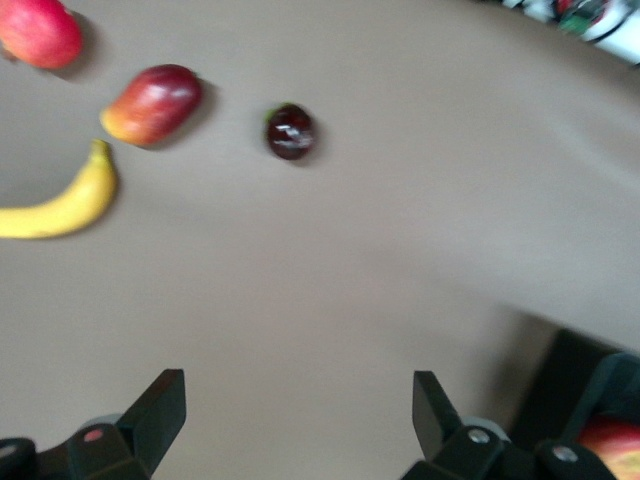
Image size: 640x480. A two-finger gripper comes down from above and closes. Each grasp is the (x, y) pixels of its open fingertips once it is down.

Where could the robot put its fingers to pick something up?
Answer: [[122, 89], [171, 146]]

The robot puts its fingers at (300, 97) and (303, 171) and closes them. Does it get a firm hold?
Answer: Yes

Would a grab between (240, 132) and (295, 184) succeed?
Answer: No

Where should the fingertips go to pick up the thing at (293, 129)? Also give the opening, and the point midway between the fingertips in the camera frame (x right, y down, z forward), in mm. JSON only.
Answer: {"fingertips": [[264, 157], [318, 112]], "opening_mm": 80, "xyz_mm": [-37, -125, 443]}

